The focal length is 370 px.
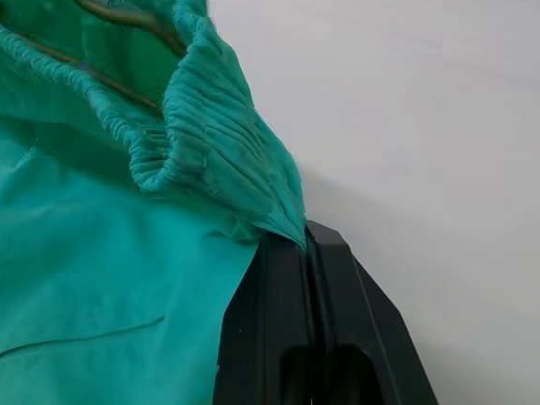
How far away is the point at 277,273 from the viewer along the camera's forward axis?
0.07 metres

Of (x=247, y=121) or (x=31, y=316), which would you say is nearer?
(x=247, y=121)

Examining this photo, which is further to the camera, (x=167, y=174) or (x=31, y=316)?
(x=31, y=316)

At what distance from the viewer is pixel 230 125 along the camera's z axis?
0.08 m

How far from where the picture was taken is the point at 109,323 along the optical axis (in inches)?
4.47

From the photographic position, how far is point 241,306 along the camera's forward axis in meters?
0.06

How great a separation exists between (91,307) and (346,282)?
8.9cm

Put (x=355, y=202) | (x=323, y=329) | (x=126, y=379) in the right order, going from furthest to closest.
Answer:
1. (x=355, y=202)
2. (x=126, y=379)
3. (x=323, y=329)

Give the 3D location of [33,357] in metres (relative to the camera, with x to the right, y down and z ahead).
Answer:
(-0.073, 0.048, 0.112)

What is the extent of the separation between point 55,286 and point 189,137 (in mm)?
90

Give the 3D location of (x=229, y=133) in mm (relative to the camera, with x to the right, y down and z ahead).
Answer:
(-8, -14, 76)

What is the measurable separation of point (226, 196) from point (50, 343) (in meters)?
0.08

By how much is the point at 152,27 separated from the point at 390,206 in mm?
148

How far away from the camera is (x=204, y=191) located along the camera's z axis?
0.08 metres

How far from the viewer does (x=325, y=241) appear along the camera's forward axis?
7.5 cm

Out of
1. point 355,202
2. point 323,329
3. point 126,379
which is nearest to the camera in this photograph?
point 323,329

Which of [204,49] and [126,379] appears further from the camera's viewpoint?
[126,379]

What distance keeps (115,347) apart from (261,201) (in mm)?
69

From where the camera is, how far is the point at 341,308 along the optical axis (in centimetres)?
6.4

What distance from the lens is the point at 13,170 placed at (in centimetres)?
15.4

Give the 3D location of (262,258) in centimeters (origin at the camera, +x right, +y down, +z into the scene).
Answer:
(-0.1, 1.1, 7.1)

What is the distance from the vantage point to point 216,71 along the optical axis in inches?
2.99
